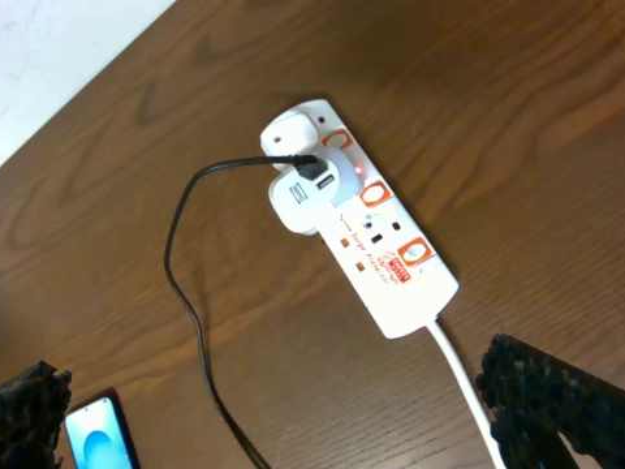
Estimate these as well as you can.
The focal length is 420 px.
- How far must the arm move sideways so the gripper is aligned with the phone in cm?
- left: 16.8 centimeters
- Approach-axis distance from fingertips to the phone, please. I need it in cm.
- around 24.3 centimeters
